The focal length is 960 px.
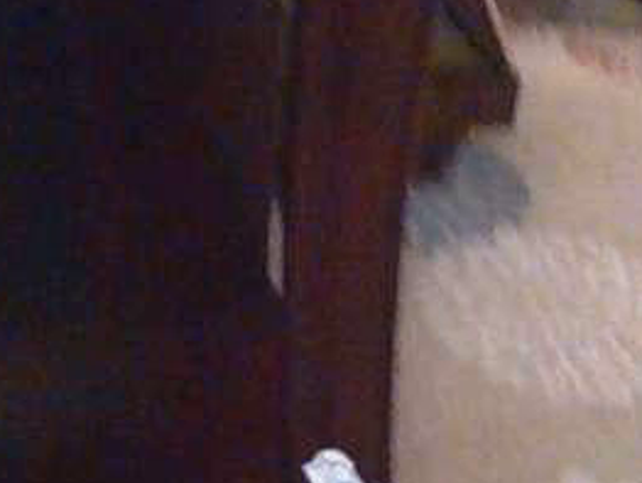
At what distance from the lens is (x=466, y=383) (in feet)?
3.285

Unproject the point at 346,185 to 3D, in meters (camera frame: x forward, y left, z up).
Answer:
(0.515, -0.014, 0.029)

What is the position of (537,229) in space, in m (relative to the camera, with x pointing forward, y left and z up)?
(1.268, -0.284, 0.014)

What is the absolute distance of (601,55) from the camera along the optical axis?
1.787 m

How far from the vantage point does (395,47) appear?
1.567 feet

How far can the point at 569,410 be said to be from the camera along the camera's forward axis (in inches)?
38.28

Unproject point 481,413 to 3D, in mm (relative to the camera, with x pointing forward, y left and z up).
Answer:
(965, -163, -175)

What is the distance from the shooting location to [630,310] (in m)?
1.124

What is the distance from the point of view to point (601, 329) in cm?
109.3

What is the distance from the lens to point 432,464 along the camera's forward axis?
2.957ft

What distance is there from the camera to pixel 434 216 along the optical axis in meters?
1.277

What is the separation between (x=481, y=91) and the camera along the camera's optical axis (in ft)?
4.191

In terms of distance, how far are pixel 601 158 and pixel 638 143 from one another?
0.288ft
